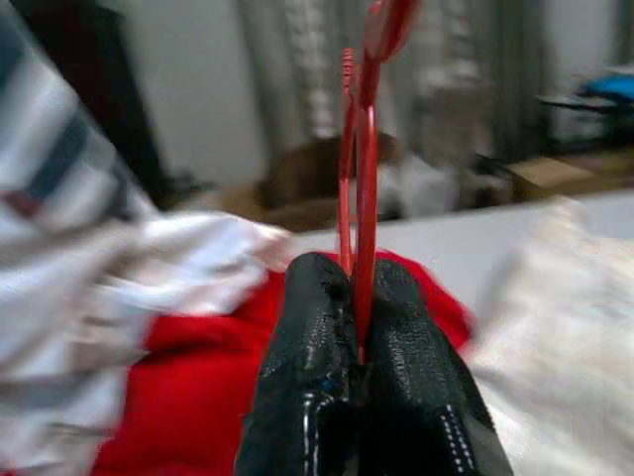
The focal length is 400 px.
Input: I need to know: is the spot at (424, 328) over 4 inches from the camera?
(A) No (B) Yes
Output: (A) No
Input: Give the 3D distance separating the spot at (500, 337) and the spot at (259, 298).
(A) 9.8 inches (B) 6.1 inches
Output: (B) 6.1 inches
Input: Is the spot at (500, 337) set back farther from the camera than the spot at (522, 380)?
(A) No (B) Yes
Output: (B) Yes
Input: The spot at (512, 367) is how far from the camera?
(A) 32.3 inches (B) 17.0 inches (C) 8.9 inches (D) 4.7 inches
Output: (C) 8.9 inches
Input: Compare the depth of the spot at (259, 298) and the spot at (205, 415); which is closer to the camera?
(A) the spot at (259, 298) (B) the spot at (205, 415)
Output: (B) the spot at (205, 415)
